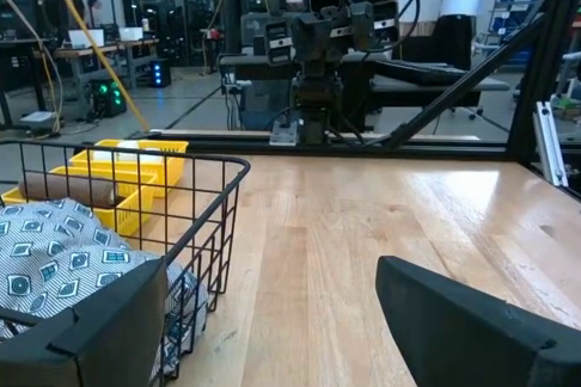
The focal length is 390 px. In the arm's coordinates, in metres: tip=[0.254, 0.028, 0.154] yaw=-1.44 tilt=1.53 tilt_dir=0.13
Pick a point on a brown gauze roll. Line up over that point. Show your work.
Brown gauze roll: at (38, 179)
Where the gripper would land: below the image
Error right in the image ≈ -0.246 m
Error up in the image ≈ 0.334 m
Image right, in the arm's axes = (cos(yaw), sin(yaw)) = (cos(-1.44), sin(-1.44)) = (0.130, -0.991)
Image up, in the arm's axes = (-sin(yaw), cos(yaw)) = (0.991, 0.130)
Move = error right × image right + error up × image up = -0.246 × (0.130, -0.991) + 0.334 × (0.991, 0.130) = (0.299, 0.287) m
New position = tip + move = (0.254, 0.028) + (0.299, 0.287) = (0.553, 0.315) m
Length of the move = √(0.299² + 0.287²) = 0.414 m
Lined up to begin with (within 0.02 m)? 0.414 ≥ 0.02, so no
